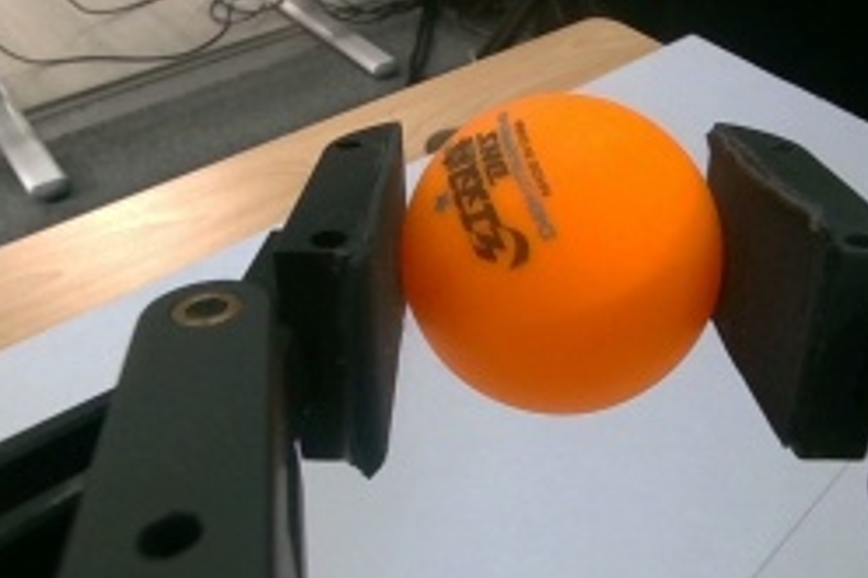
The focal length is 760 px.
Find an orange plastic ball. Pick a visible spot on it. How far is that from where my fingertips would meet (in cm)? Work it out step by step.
Where the fingertips would meet: at (540, 219), depth ≈ 10.8 cm
Orange plastic ball: at (561, 253), depth ≈ 9.1 cm
Forward = object depth - fingertip depth = 9.1 - 10.8 = -1.7 cm
Right of the fingertips ≈ 0.2 cm
Down from the fingertips ≈ 0.5 cm
Distance = √(forward² + right² + down²) = √((-1.7)² + 0.2² + 0.5²) = 1.8 cm
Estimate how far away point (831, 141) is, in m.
0.55
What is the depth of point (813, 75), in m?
1.35
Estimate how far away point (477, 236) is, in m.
0.09
